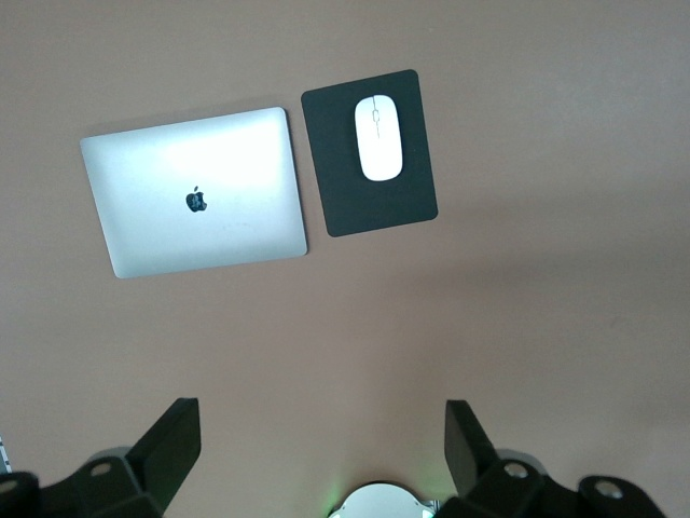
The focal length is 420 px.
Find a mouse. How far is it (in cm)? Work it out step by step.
Position in the image: (377, 123)
Endpoints: (374, 95), (383, 180)
Span in the image = sqrt((383 - 374)^2 + (180 - 95)^2) = 85 px
Actual span: about 11.3 cm
Distance from the camera = focal length * actual span / span in the image = 420 * 11.3 / 85 = 55.8 cm
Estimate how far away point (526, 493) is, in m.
0.096
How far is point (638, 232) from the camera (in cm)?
60.5
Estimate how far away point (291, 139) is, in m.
0.594
